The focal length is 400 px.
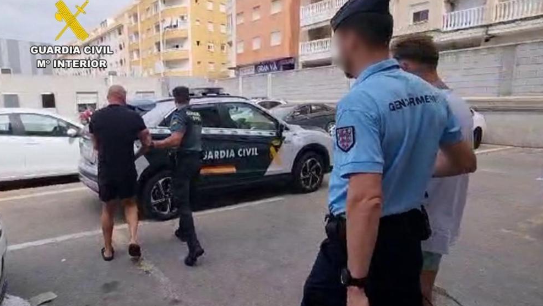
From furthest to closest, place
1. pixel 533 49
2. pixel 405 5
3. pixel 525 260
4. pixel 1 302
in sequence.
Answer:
pixel 405 5 > pixel 533 49 > pixel 525 260 > pixel 1 302

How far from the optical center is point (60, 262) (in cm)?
391

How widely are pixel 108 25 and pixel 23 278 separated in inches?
2962

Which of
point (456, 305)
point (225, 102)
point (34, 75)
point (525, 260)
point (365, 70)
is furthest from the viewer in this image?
point (34, 75)

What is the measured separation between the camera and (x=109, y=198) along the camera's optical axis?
385cm

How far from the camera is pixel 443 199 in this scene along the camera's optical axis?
2.06 m

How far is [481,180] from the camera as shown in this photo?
23.4 feet

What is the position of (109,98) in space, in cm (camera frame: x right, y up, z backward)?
(-157, 53, -388)

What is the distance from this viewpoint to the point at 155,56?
5099 centimetres

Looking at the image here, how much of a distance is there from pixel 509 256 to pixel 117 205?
3.94 metres

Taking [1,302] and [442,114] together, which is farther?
[1,302]

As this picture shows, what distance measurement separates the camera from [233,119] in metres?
5.66

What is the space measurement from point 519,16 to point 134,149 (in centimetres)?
1614

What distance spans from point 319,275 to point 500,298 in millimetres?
2281

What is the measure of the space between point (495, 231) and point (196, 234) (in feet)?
11.2

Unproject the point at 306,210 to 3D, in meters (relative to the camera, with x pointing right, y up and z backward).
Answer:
(0.48, -0.80, -5.50)

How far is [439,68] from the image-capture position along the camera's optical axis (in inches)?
544

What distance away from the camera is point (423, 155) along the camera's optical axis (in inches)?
58.1

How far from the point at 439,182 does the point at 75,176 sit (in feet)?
25.5

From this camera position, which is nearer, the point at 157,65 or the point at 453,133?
the point at 453,133

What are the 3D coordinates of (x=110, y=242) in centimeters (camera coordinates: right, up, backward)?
(-160, -90, -399)

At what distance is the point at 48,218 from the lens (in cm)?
537

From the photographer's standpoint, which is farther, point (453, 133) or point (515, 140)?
point (515, 140)
